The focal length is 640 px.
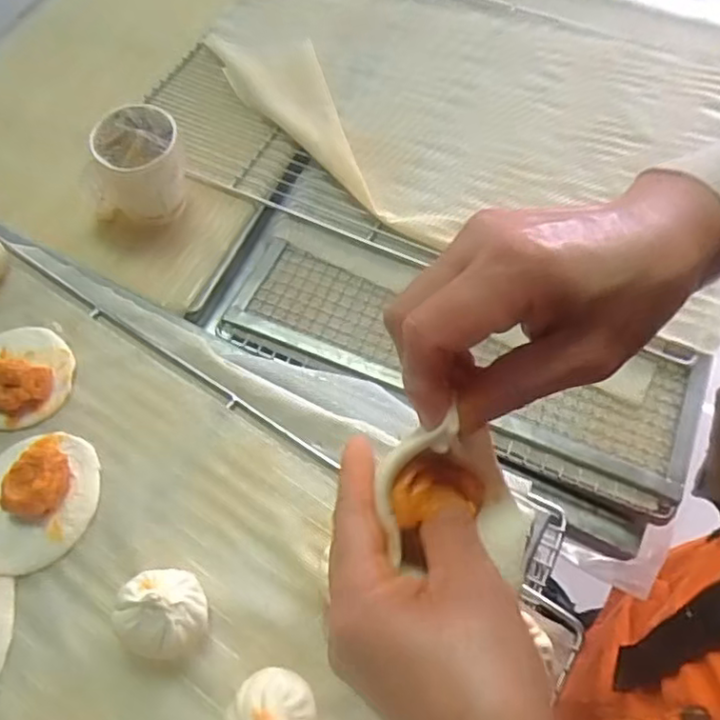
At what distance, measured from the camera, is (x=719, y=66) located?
0.71 m

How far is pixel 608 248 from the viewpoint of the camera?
22.2 cm

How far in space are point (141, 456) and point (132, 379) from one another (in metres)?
0.07

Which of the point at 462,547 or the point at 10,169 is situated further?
the point at 10,169

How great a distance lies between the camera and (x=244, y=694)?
14.73 inches

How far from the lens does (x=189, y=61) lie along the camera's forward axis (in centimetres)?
69.5

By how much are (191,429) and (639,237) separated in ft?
1.15

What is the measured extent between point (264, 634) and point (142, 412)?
7.39 inches

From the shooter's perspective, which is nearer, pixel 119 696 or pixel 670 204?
pixel 670 204

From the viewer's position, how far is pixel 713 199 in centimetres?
23.5

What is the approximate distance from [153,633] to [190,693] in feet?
0.16

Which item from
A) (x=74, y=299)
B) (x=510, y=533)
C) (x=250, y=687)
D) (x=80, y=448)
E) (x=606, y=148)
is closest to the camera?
(x=510, y=533)

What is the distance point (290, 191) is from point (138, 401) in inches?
10.07

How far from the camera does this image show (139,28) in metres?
0.74

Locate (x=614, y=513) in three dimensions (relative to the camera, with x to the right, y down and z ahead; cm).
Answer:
(20.3, 12.2, 51.1)

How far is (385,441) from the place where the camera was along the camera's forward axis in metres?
0.49

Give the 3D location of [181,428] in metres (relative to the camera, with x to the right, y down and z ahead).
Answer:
(-0.133, 0.051, 0.479)

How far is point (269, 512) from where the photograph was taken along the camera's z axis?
1.469ft

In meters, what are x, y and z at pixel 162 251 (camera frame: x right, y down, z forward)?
(-0.180, -0.099, 0.586)

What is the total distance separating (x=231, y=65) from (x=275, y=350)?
1.136 ft

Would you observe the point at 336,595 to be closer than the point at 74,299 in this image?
Yes

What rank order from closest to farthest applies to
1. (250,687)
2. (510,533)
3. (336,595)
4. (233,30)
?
(336,595) → (510,533) → (250,687) → (233,30)

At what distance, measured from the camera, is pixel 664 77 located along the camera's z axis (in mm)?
697
